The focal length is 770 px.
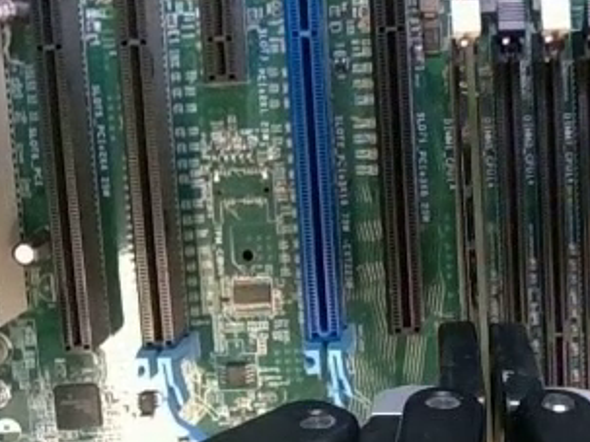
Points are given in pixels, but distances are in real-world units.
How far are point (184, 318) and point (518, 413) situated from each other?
11.1 cm

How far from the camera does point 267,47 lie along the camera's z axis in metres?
0.194

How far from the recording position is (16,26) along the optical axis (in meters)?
0.200

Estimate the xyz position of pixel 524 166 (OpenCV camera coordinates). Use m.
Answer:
(0.058, -0.013, 0.188)

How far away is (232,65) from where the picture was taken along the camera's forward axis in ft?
0.619

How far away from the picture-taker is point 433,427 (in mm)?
107

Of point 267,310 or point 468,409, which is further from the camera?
point 267,310

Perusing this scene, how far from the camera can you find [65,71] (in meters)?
0.192

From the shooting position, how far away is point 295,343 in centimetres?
20.8

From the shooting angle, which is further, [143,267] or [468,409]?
[143,267]

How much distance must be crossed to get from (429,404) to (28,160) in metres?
0.134

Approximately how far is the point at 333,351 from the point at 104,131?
8.0cm

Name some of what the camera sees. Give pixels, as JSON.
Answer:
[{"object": "ram", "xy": [479, 211]}]

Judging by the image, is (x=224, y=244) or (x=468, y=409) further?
(x=224, y=244)

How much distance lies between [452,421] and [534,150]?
0.322ft

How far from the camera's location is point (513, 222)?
18.9cm

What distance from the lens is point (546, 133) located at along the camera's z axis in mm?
184

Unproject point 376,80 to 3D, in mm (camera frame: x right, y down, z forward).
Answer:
(20, -34, 183)
